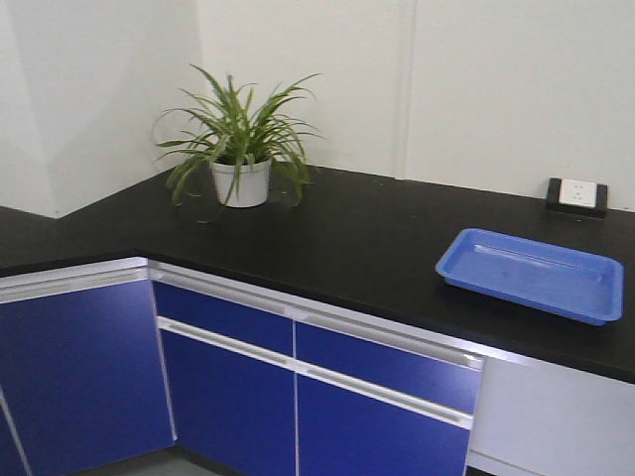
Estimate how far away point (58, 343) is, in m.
1.177
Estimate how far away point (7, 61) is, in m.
1.105
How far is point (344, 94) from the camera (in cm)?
150.9
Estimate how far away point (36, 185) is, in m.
1.241
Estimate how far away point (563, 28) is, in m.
1.232
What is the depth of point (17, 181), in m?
1.194
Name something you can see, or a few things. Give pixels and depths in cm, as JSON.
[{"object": "white plant pot", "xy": [249, 181], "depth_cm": 149.5}, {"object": "blue plastic tray", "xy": [586, 288], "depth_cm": 95.0}, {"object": "blue lab bench cabinet", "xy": [100, 362], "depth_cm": 125.0}]
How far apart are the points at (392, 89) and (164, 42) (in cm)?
78.5
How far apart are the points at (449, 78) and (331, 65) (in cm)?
35.6
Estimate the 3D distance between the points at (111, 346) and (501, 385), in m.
1.023
